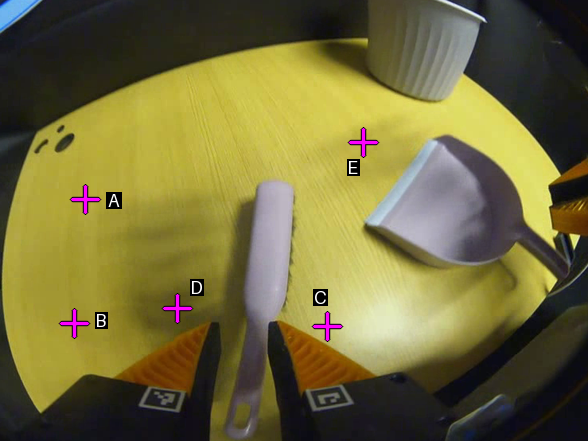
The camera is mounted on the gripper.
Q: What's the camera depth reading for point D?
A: 23.4 centimetres.
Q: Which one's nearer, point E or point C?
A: Point C.
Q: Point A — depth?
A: 27.8 centimetres.
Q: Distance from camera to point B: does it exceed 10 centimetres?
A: Yes.
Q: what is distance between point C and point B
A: 30.7 centimetres.
